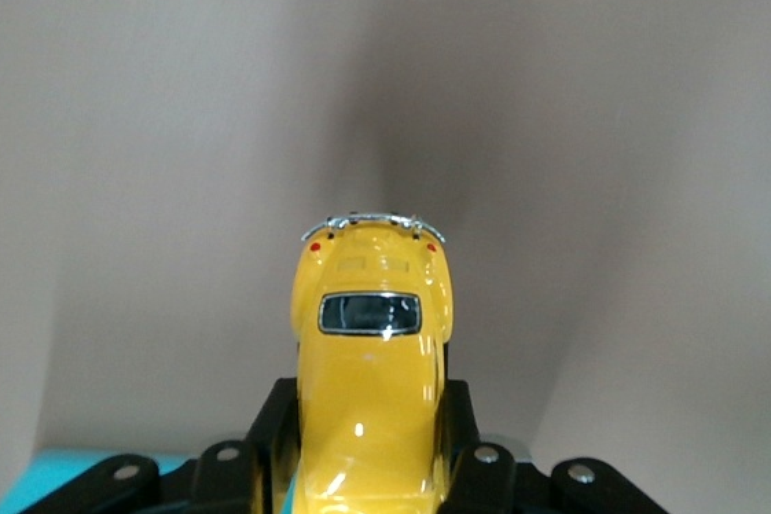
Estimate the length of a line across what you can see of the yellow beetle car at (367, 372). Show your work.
Real size ≈ 3.8 cm
Endpoints: (298, 372), (444, 372)
Size in pixels = 444 - 298 = 146 px
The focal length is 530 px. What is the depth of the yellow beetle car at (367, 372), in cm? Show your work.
Distance = focal length · real size / size in pixels = 530 · 3.8 / 146 = 13.8 cm
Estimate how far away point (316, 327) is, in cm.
13.6
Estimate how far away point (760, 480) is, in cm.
46.8
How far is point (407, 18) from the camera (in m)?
0.288
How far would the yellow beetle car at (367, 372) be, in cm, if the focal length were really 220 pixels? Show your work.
Distance = focal length · real size / size in pixels = 220 · 3.8 / 146 = 5.7 cm
